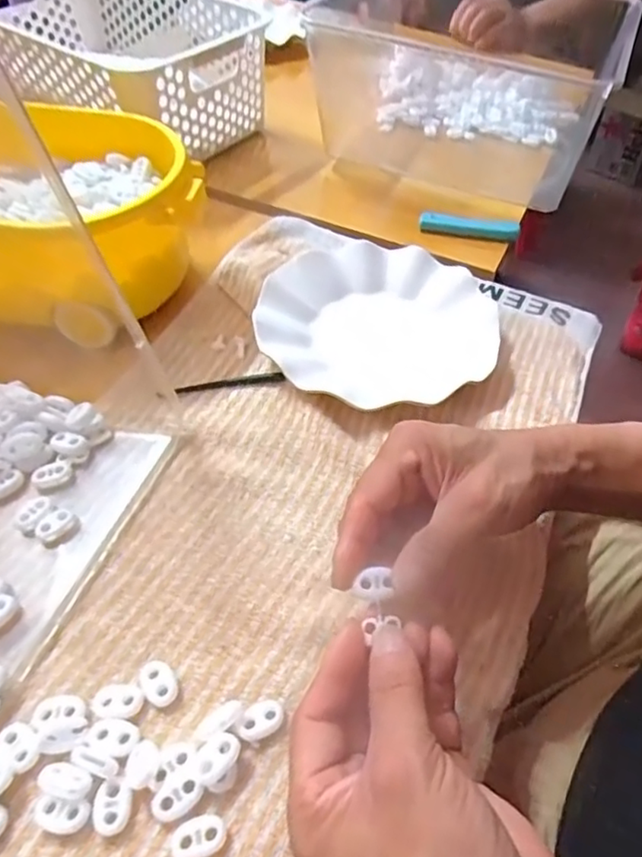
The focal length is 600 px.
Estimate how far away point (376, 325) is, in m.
0.465
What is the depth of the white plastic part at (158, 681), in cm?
29.9
